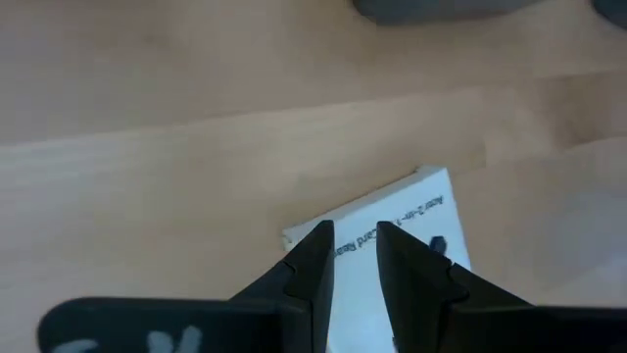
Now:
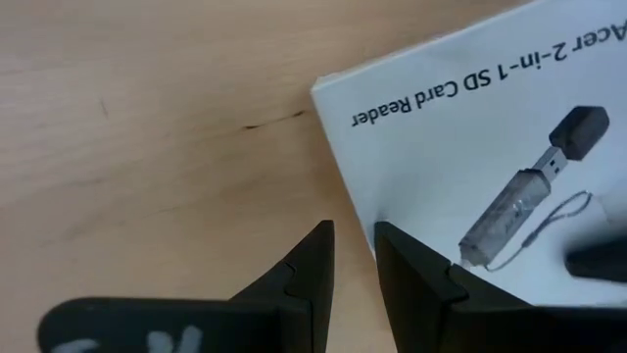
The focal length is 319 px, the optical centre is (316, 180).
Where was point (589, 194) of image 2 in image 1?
hidden
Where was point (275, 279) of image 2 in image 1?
on the gripper
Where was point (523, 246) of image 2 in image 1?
out of view
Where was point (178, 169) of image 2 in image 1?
hidden
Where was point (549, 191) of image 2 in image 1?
hidden
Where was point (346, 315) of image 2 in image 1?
out of view
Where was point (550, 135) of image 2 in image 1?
hidden
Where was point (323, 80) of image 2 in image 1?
hidden
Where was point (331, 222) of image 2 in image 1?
on the gripper
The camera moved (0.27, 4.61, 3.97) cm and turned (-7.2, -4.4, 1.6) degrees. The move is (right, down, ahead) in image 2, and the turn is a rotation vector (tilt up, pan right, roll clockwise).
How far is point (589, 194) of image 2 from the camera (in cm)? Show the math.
In image 1: hidden, so can't triangulate
Depth by eye ~ 11.1 cm
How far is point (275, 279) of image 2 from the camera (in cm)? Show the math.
In image 1: it moves with the camera, so can't triangulate
Depth by eye ~ 6.5 cm
